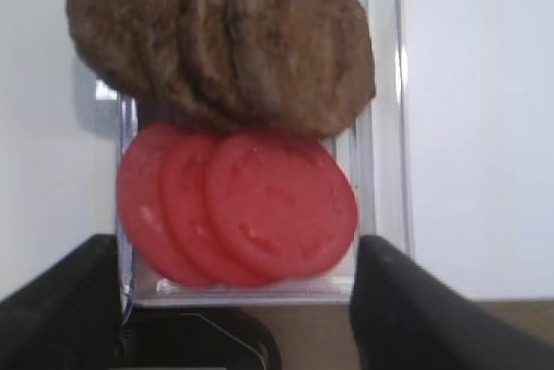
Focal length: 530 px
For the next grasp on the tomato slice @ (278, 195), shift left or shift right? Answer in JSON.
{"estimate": "right"}
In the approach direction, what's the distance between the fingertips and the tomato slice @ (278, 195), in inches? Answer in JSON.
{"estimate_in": 5}
